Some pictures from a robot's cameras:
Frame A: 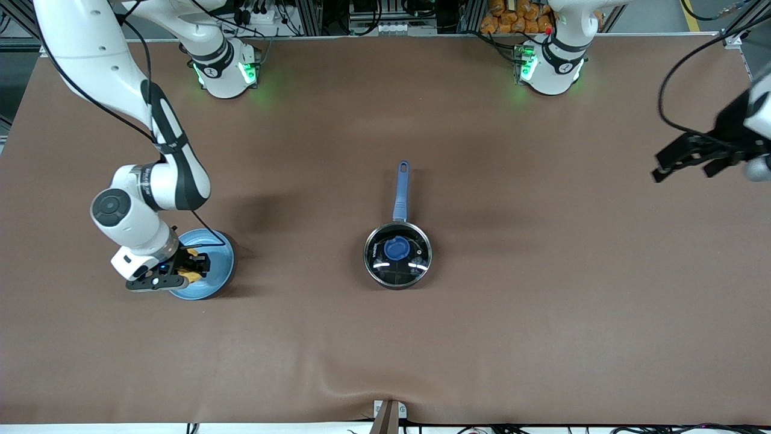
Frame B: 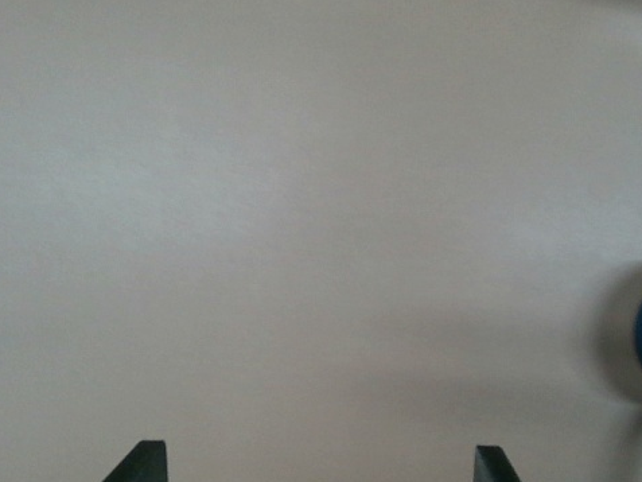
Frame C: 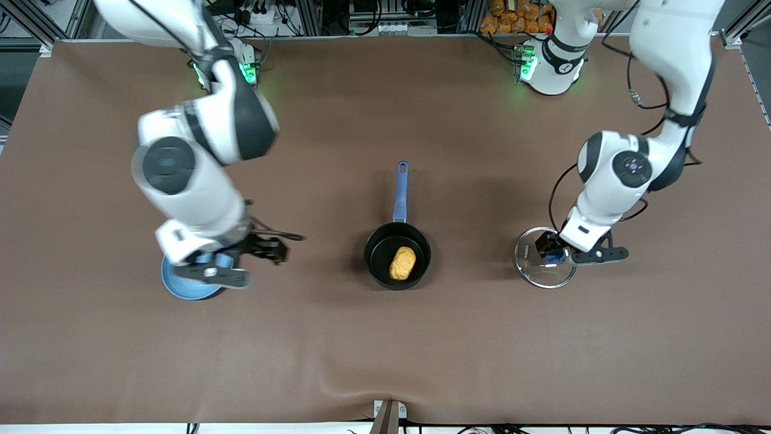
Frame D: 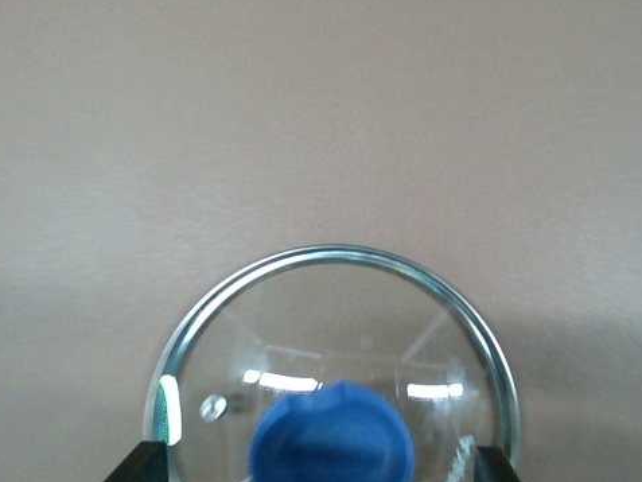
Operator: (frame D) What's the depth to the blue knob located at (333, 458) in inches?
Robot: 7.4in
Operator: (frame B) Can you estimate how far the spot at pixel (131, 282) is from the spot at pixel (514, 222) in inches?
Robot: 17.7in
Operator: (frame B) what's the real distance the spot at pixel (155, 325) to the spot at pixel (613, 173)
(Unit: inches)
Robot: 22.3in
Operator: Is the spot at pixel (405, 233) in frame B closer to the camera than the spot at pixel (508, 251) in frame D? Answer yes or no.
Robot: no
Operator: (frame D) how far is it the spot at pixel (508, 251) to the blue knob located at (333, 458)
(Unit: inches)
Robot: 5.1in
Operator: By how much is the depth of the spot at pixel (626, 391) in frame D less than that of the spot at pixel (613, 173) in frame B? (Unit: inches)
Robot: 14.5in
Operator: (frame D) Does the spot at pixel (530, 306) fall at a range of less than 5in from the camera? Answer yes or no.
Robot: no
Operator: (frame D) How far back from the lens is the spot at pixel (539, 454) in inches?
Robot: 9.3in
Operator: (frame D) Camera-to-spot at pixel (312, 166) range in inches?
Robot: 10.2in
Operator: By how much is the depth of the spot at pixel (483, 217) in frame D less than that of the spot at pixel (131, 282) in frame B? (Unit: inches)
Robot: 13.9in
